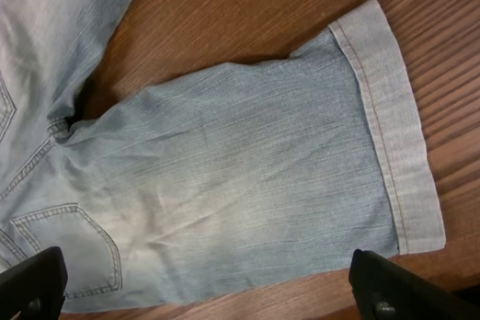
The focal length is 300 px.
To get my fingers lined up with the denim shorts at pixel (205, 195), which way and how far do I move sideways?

0.010 meters to the left

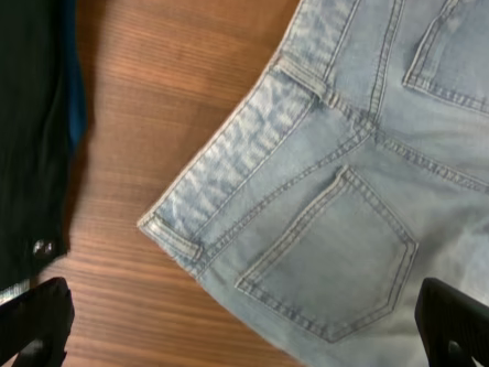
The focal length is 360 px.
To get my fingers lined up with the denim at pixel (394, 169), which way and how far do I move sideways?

0.123 meters to the right

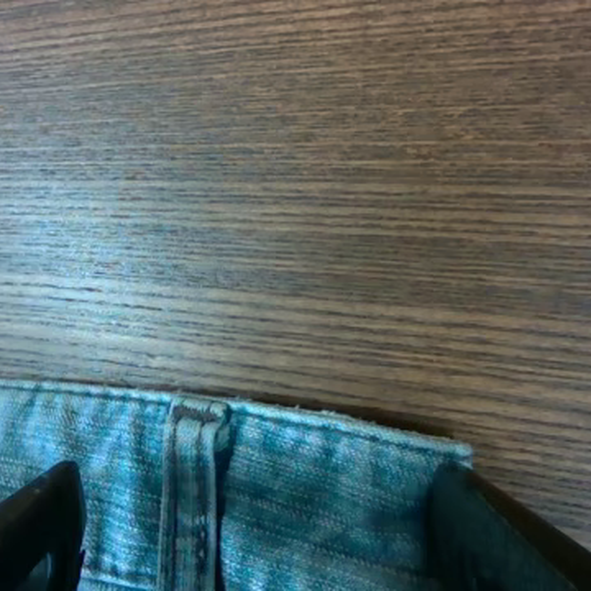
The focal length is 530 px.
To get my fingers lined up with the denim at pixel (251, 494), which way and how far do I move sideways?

0.004 meters to the left

